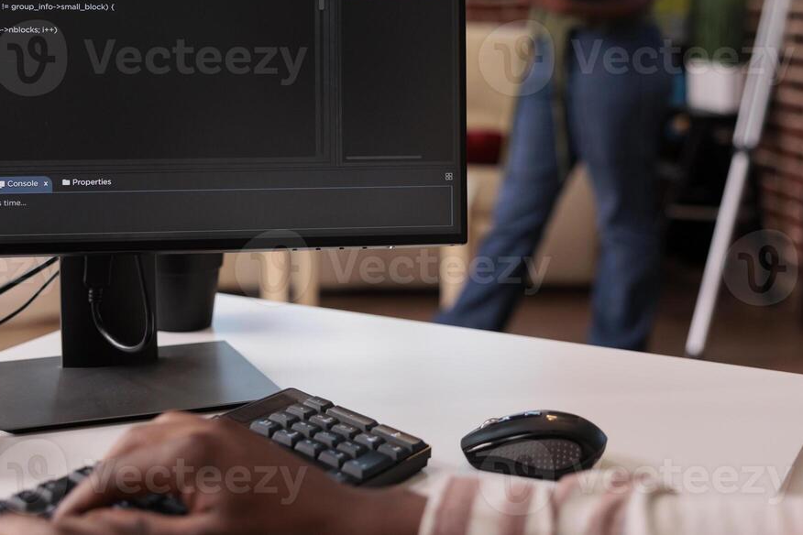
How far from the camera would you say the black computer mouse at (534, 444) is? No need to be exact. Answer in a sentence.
The distance between the lens and the black computer mouse at (534, 444) is 1.08 m.
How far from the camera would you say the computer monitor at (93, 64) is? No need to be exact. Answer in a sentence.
The distance between the lens and the computer monitor at (93, 64) is 1.20 m.
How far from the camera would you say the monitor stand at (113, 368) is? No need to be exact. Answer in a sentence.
The distance between the lens and the monitor stand at (113, 368) is 1.25 m.
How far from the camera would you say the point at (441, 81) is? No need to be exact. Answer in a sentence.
The distance between the lens and the point at (441, 81) is 1.24 m.
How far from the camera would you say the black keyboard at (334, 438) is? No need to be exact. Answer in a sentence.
The distance between the lens and the black keyboard at (334, 438) is 1.08 m.
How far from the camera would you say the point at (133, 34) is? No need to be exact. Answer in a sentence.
The distance between the lens and the point at (133, 34) is 1.20 m.
